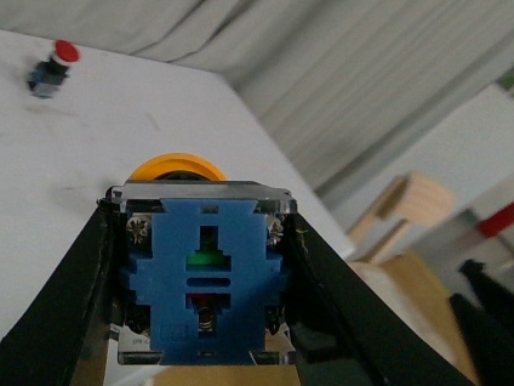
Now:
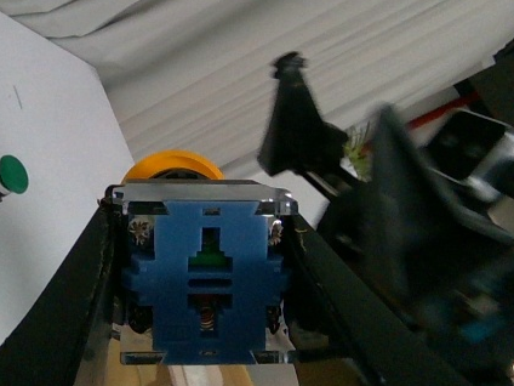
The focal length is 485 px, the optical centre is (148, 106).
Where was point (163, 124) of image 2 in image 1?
[304, 107]
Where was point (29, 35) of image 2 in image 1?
[151, 65]
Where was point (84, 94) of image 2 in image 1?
[215, 101]
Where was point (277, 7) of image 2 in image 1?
out of view
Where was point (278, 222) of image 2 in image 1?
on the gripper
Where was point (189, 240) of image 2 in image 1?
moved
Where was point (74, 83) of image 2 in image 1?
[203, 94]
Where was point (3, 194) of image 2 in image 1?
hidden
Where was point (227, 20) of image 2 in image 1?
out of view
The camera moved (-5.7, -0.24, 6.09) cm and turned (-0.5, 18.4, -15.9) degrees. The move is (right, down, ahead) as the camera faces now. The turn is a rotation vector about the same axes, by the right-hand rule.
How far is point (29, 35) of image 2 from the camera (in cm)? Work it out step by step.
Same point in image 1: (151, 65)
Lens distortion: small
Without the rotation = (151, 65) rotated by (0.5, -18.4, 15.9) degrees = (5, 39)
Parallax in x = 5 - 29 = -24 px
Pixels from centre = 5 - 148 = -143 px
Depth = (focal length * move right - pixels from centre * move ahead) / parallax = (485 * (-5.7) - (-143) * 6.09) / (-24) = (-2764.5 - (-870.87)) / (-24) = -1893.63 / (-24) = 78.9 cm
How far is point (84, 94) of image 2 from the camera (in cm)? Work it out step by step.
Same point in image 1: (215, 101)
Lens distortion: small
Without the rotation = (215, 101) rotated by (0.5, -18.4, 15.9) degrees = (59, 94)
Parallax in x = 59 - 84 = -25 px
Pixels from centre = 59 - 148 = -89 px
Depth = (focal length * move right - pixels from centre * move ahead) / parallax = (485 * (-5.7) - (-89) * 6.09) / (-25) = (-2764.5 - (-542.01)) / (-25) = -2222.49 / (-25) = 88.9 cm
